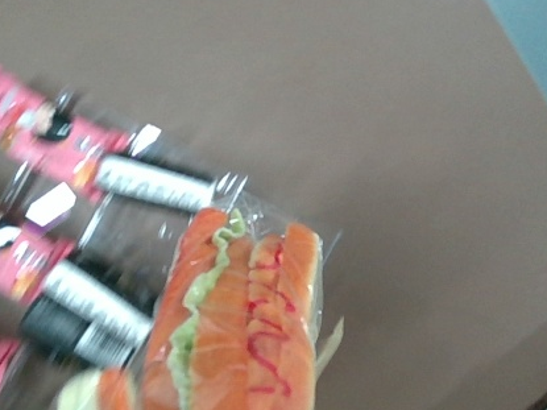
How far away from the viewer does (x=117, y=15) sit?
46.3 centimetres

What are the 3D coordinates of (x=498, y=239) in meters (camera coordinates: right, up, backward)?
(0.227, -0.035, -0.512)

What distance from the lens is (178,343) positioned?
12.4cm

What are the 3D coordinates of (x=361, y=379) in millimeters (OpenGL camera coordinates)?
(87, -172, -495)

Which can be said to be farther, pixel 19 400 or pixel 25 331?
pixel 19 400

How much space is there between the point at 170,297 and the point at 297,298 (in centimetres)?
3.7

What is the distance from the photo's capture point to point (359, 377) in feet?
1.62

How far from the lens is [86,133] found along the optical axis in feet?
1.30

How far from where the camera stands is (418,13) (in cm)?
50.0

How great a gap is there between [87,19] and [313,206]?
10.48 inches

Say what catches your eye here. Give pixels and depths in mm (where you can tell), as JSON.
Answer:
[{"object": "acrylic snack rack", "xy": [65, 295]}, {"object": "sandwich", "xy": [231, 347], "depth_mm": 121}]

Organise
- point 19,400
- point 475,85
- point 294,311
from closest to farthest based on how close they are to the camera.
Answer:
1. point 294,311
2. point 19,400
3. point 475,85

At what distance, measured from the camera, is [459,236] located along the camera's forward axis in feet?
1.66

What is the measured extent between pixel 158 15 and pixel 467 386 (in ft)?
1.54

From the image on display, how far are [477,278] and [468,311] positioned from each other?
35 millimetres

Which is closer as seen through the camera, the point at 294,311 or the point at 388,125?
the point at 294,311

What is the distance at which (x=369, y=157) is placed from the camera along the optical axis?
49.4 centimetres

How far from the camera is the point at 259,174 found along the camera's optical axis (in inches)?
18.92
